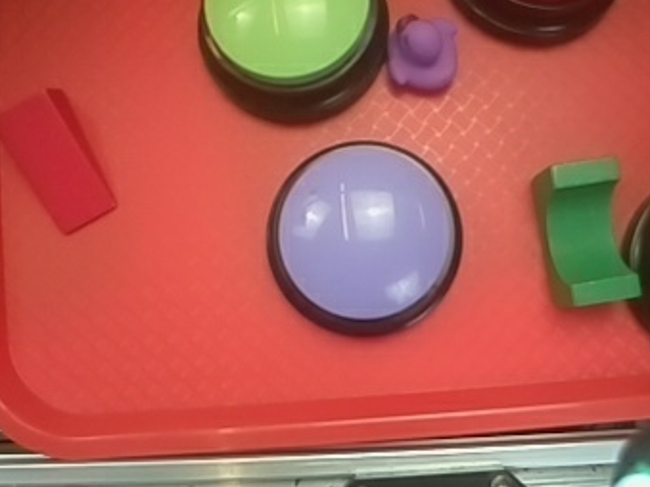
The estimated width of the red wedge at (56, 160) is 35mm.
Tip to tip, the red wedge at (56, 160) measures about 67mm.
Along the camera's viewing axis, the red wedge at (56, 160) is 299mm out.
